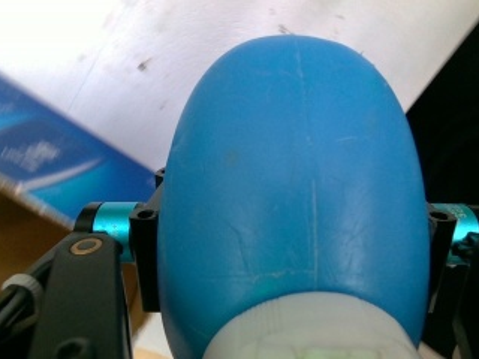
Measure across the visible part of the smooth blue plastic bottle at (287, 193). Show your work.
Physical size ~ 6.0 cm
Edge pixels: (161, 202), (421, 184)
Size in pixels = sqrt((421 - 161)**2 + (202 - 184)**2) = 261 px
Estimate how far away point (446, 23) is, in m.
0.339
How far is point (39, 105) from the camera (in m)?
0.307
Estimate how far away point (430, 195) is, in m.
0.446
